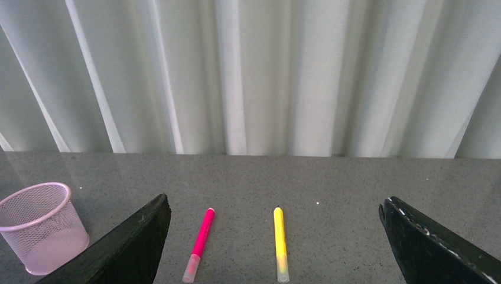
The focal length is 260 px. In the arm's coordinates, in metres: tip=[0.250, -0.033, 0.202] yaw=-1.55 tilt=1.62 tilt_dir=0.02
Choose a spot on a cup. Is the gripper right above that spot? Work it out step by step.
Cup: at (41, 228)
Spot straight below the gripper: below the picture
Offset right in the picture ≈ -0.294 m
Offset up in the picture ≈ 0.173 m
Picture right, in the arm's axes = (cos(yaw), sin(yaw)) = (cos(-1.55), sin(-1.55)) = (0.021, -1.000)
Picture up, in the arm's axes = (-sin(yaw), cos(yaw)) = (1.000, 0.021)
Move = offset right × picture right + offset up × picture up = -0.294 × (0.021, -1.000) + 0.173 × (1.000, 0.021) = (0.167, 0.298) m
New position = tip + move = (0.250, -0.033) + (0.167, 0.298) = (0.417, 0.265) m
Length of the move = √(0.167² + 0.298²) = 0.342 m
Lined up (within 0.02 m)? 0.342 ≥ 0.02, so no
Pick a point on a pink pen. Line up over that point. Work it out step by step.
Pink pen: at (199, 242)
Spot straight below the gripper: below the picture
Offset right in the picture ≈ -0.103 m
Offset up in the picture ≈ 0.210 m
Picture right, in the arm's axes = (cos(yaw), sin(yaw)) = (cos(-1.55), sin(-1.55)) = (0.021, -1.000)
Picture up, in the arm's axes = (-sin(yaw), cos(yaw)) = (1.000, 0.021)
Move = offset right × picture right + offset up × picture up = -0.103 × (0.021, -1.000) + 0.210 × (1.000, 0.021) = (0.208, 0.107) m
New position = tip + move = (0.250, -0.033) + (0.208, 0.107) = (0.458, 0.074) m
Length of the move = √(0.208² + 0.107²) = 0.234 m
Already lined up (within 0.02 m)? 0.234 ≥ 0.02, so no
